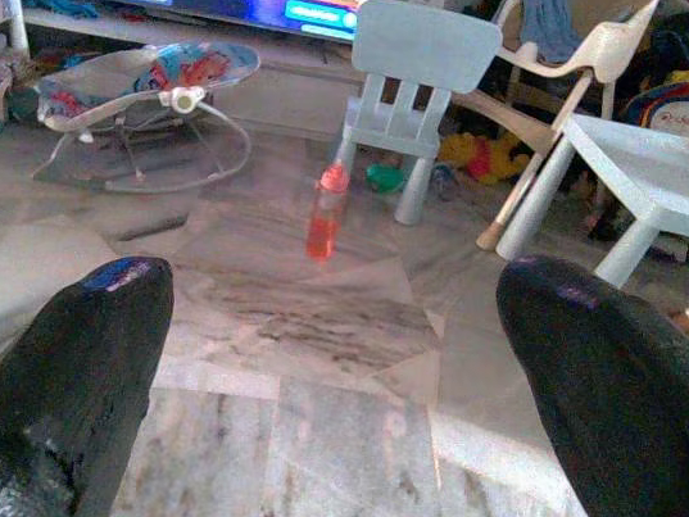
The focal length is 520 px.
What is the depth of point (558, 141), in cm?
159.5
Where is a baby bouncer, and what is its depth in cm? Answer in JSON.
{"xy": [136, 98], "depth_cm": 142.2}
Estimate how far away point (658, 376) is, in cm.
6.4
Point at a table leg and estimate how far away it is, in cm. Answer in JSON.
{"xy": [529, 216], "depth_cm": 152.2}
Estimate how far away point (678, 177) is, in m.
1.199
